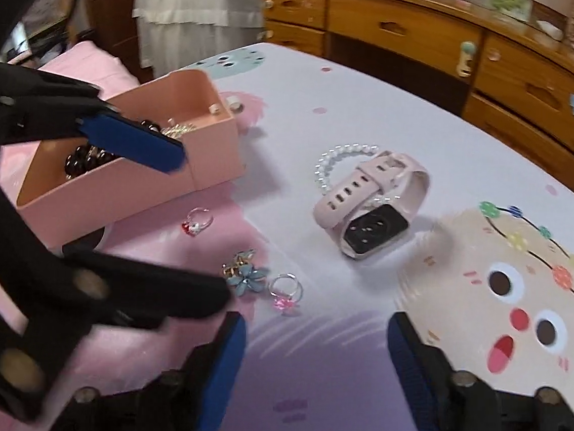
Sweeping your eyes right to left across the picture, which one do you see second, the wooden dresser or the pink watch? the pink watch
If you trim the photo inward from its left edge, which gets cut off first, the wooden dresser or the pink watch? the pink watch
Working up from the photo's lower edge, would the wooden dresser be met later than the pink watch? yes
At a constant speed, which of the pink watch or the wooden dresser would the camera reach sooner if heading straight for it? the pink watch
